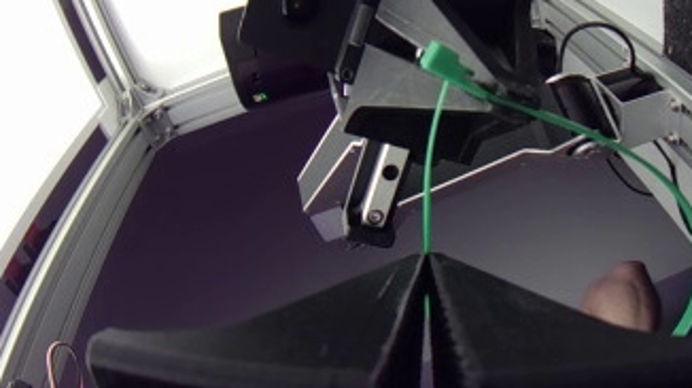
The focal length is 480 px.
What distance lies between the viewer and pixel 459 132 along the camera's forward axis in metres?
0.160

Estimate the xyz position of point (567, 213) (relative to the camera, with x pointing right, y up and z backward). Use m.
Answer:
(0.721, -0.075, -1.466)

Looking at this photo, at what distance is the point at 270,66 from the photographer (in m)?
0.245

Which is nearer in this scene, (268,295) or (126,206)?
(126,206)

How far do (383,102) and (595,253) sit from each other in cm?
143.2

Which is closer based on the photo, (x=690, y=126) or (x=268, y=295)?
(x=690, y=126)

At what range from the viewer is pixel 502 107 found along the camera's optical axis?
91 millimetres

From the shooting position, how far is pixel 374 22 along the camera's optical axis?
0.555 ft

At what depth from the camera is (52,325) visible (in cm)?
50.2

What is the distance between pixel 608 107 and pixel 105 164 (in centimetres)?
69.5

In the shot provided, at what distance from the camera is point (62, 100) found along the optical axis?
2.178 feet

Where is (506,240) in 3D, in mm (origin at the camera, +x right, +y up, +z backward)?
(505, -156, -1478)

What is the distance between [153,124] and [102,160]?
15.7 cm

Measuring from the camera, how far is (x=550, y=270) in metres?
1.356

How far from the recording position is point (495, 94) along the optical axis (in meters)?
0.090

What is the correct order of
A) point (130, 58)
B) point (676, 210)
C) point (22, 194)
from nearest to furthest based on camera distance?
point (676, 210), point (22, 194), point (130, 58)

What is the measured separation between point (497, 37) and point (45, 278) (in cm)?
58.4

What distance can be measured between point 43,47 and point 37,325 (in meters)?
0.419

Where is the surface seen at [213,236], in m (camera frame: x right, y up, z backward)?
(-0.522, -0.172, -1.844)

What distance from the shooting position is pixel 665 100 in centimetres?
38.3

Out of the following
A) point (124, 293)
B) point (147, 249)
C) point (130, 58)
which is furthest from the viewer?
point (147, 249)

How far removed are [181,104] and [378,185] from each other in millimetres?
736

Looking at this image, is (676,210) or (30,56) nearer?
(676,210)
